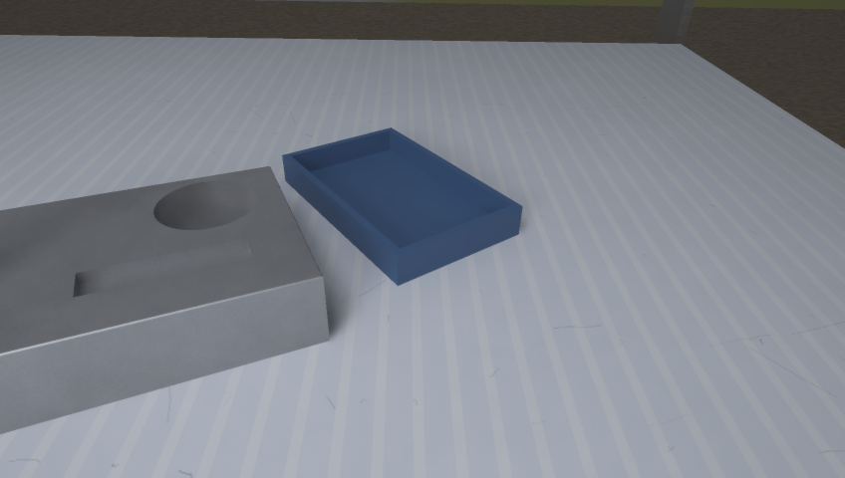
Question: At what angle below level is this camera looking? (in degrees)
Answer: 34

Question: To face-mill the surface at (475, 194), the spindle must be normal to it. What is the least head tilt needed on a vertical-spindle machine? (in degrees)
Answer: 90

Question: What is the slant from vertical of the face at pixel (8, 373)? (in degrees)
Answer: 0

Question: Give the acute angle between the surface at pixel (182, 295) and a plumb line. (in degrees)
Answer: 90

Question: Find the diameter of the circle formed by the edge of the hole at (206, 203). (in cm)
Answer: 5

